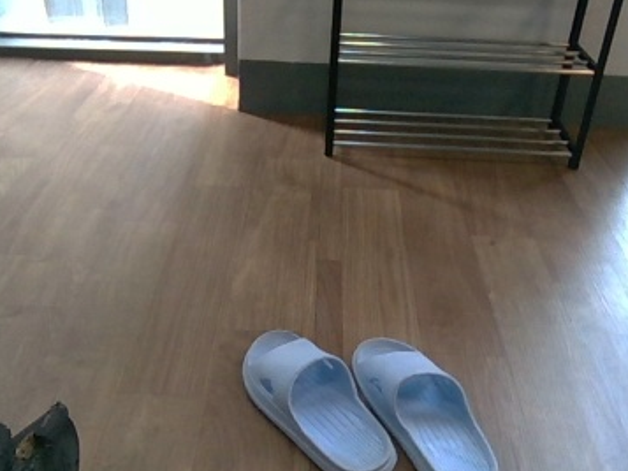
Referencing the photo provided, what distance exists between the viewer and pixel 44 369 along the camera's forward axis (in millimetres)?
840

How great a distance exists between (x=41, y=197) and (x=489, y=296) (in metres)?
0.790

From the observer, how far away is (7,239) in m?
1.117

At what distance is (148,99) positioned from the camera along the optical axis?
172.5 cm

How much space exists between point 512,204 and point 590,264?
0.723 feet

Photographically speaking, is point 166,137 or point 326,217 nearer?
point 326,217

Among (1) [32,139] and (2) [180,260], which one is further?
(1) [32,139]

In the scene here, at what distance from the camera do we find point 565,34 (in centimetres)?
153.0

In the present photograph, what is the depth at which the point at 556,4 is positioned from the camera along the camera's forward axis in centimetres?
150.5

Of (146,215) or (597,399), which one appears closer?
(597,399)

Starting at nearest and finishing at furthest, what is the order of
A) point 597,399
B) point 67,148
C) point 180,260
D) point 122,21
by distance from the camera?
1. point 597,399
2. point 180,260
3. point 67,148
4. point 122,21

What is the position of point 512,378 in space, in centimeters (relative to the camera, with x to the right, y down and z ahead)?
(24.5, 17.8, 86.4)

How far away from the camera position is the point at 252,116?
64.42 inches

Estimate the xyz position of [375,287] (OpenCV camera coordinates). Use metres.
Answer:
(0.089, 0.077, 1.025)

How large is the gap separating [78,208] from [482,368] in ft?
2.426

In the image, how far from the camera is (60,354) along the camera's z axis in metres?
0.867

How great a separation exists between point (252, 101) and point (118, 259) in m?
0.655

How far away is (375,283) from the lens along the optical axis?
3.394 ft

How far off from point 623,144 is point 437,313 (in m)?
0.833

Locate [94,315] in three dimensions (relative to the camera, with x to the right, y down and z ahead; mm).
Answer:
(-299, 109, 940)

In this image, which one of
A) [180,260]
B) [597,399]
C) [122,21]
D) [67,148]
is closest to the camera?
[597,399]

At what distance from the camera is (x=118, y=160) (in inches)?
54.90

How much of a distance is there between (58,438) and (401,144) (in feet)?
4.784
